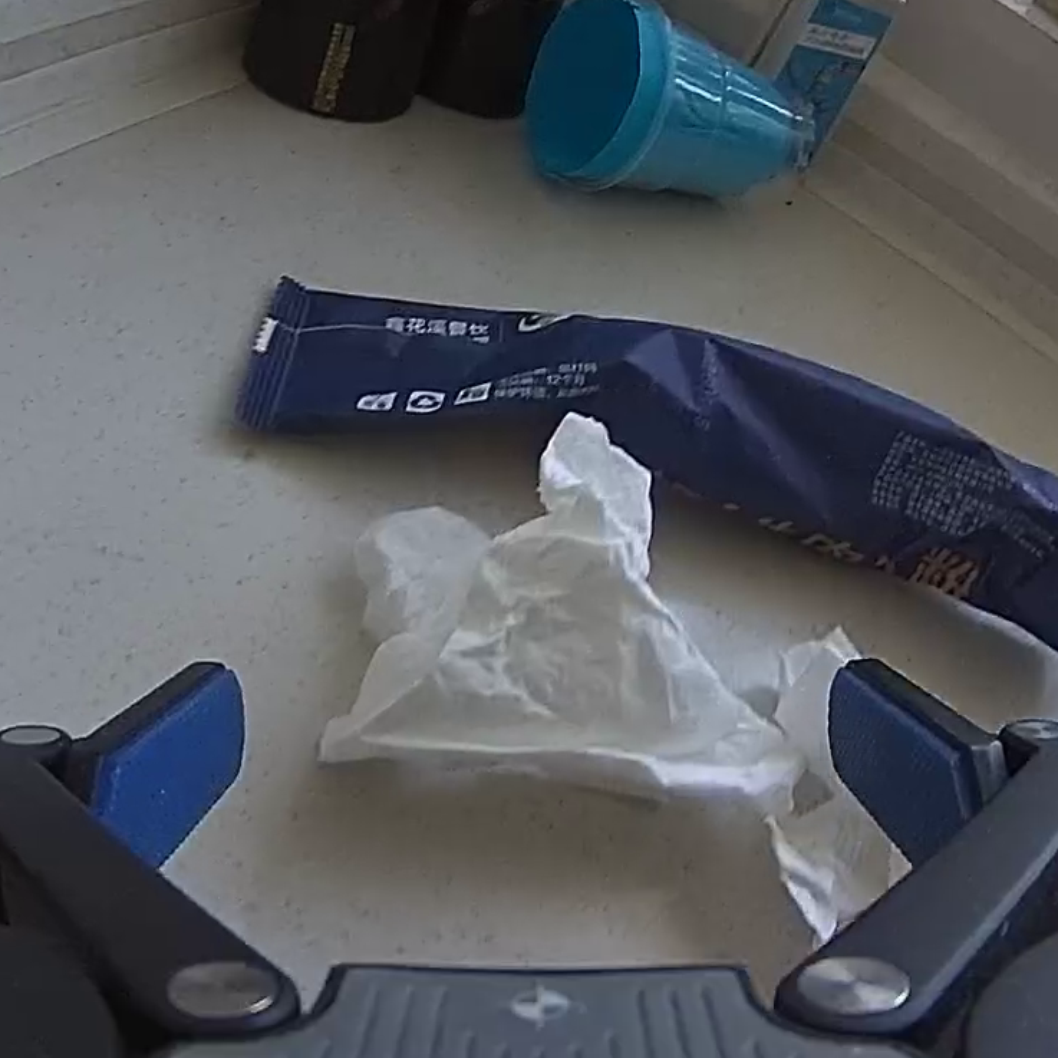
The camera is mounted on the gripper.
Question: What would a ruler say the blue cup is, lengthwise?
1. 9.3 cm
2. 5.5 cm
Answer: 1

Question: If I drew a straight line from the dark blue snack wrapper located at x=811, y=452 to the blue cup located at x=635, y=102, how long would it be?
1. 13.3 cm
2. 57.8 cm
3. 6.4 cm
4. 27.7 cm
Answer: 1

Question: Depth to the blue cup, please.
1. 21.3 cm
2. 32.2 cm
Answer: 2

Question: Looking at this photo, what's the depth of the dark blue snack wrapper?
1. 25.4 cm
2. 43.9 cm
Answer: 1

